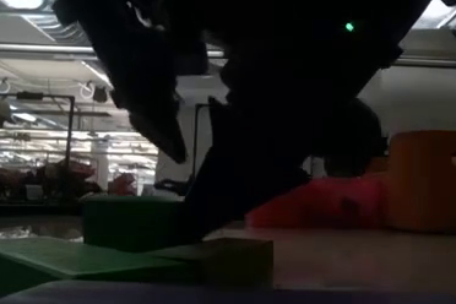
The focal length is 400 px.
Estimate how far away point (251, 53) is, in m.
0.120
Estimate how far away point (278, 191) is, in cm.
19.2
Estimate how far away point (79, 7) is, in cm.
42.7
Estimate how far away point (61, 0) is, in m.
0.426
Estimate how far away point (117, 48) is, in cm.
34.0
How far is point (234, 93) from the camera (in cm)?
12.1
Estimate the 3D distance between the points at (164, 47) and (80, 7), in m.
0.145
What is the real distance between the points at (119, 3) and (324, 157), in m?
0.393
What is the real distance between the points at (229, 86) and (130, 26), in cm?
35.4
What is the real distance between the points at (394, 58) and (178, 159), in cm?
29.1
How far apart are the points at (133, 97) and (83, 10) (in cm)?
12.4
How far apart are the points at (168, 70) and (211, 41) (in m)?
0.242
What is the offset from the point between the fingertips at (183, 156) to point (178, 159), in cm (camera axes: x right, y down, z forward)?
-0.8, 0.4, 1.2
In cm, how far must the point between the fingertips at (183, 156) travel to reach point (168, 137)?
2.9
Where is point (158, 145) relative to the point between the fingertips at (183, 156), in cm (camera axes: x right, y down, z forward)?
-3.0, -1.2, 1.5
